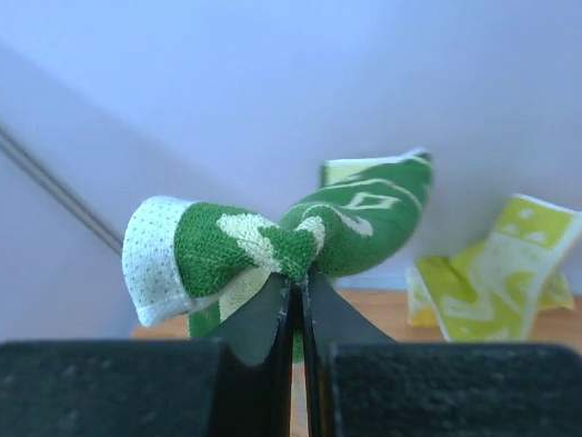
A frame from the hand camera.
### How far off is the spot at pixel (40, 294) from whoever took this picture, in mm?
Looks like 859 mm.

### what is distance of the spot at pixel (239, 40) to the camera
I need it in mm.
About 483 mm.

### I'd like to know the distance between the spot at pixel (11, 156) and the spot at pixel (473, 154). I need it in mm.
They're about 804 mm apart.

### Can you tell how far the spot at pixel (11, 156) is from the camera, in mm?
About 811 mm from the camera.

